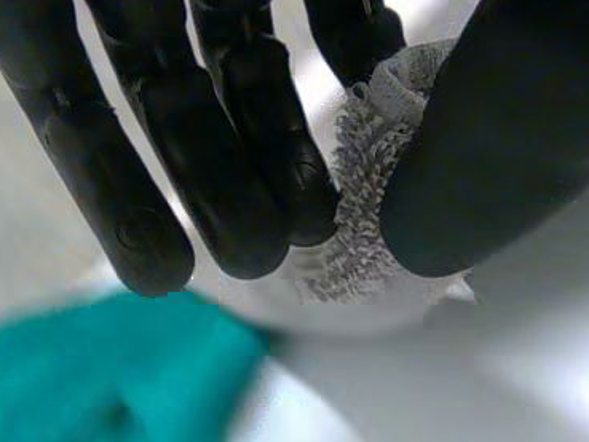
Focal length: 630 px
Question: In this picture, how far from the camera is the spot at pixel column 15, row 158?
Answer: The spot at pixel column 15, row 158 appears at a camera distance of 59.4 cm.

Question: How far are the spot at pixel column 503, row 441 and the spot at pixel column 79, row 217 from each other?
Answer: Taking depth into account, the spot at pixel column 503, row 441 and the spot at pixel column 79, row 217 are 51.2 cm apart.

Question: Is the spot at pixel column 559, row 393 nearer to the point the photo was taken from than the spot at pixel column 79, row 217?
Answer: Yes.

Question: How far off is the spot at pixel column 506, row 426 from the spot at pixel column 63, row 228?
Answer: Between the spot at pixel column 63, row 228 and the spot at pixel column 506, row 426, the distance is 51.3 cm.

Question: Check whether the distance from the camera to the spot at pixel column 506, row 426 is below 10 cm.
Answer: No.

